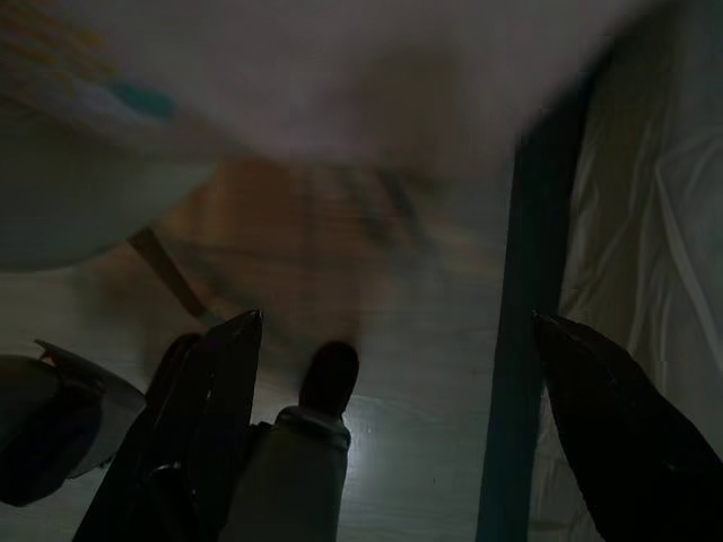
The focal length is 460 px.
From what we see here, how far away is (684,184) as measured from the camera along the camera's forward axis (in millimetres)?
309

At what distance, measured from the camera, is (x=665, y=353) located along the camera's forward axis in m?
0.304

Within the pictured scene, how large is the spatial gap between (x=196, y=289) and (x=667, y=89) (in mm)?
578

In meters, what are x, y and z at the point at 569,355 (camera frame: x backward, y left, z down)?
(-0.093, -0.042, 0.018)

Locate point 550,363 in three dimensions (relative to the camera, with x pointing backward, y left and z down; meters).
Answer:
(-0.101, -0.042, 0.022)

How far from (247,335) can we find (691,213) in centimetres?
31.4

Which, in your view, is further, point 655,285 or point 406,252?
point 406,252

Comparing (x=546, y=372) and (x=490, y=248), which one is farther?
(x=490, y=248)

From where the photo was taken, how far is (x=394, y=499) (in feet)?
2.160

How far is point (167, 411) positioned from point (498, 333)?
636 mm

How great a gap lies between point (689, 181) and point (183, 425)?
349 mm

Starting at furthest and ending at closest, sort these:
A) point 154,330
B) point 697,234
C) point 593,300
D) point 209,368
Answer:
point 154,330 → point 593,300 → point 697,234 → point 209,368

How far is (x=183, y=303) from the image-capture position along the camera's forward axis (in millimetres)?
642

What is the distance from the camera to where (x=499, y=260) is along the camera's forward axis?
2.202 ft

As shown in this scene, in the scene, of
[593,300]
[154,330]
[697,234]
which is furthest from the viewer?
[154,330]

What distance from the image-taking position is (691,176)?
0.995 ft

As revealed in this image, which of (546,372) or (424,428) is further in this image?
(424,428)

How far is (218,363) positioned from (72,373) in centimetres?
34.5

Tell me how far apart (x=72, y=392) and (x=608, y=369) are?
369 mm

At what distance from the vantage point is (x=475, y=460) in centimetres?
64.9

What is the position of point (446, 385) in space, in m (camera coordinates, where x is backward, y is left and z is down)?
(-0.649, -0.120, 0.171)

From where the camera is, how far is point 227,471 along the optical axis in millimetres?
85

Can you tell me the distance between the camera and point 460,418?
64.6 centimetres
